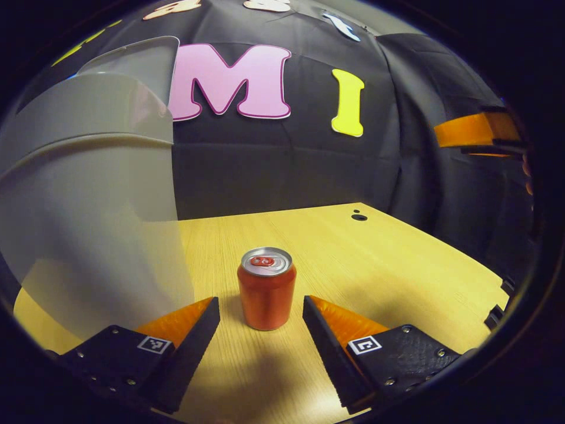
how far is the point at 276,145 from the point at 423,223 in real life 0.861 metres.
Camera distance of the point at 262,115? 0.461 metres.
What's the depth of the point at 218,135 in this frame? 0.449 metres.
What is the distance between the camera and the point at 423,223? 0.796 metres.
